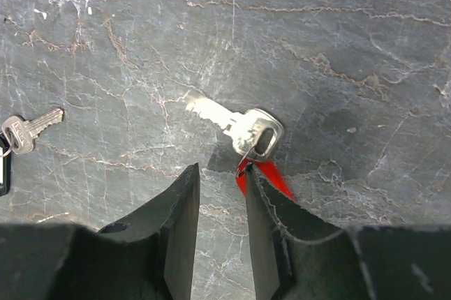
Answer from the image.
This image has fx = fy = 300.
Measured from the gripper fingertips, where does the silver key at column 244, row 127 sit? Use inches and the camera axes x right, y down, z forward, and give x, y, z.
(0.4, -0.8, 0.0)
